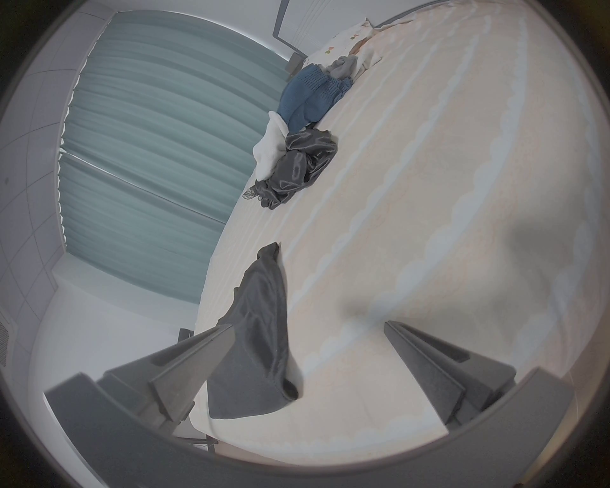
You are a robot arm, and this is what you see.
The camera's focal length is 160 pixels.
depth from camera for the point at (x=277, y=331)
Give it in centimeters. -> It's 18.4 cm away.
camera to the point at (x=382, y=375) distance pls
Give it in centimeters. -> I'd say 8.4 cm.
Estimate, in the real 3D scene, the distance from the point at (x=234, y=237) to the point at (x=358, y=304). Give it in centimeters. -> approx 70.2 cm
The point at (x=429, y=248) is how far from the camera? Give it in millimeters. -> 92 mm, roughly.
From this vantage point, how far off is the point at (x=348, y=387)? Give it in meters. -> Close to 0.098 m.
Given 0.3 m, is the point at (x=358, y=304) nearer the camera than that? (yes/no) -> yes
